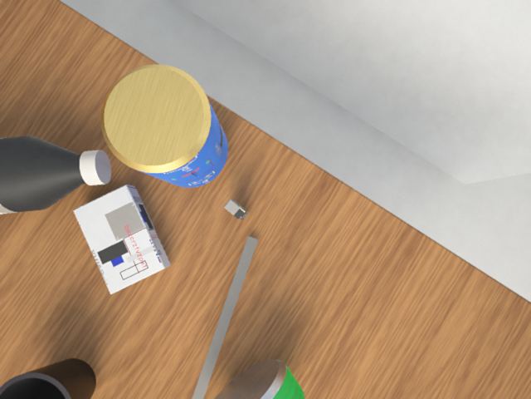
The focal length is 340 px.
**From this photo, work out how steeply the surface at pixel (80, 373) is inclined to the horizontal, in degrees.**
78°

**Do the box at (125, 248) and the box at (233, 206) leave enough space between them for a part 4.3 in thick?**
Nope

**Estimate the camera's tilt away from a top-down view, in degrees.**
3°

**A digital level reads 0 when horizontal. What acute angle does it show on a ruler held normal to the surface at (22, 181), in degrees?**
55°

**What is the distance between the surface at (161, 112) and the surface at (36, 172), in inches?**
5.2 in

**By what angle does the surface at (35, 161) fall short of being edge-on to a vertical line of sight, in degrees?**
61°

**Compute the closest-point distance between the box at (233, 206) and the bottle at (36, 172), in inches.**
4.3 in

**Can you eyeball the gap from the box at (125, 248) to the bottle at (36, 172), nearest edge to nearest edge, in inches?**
0.3 in

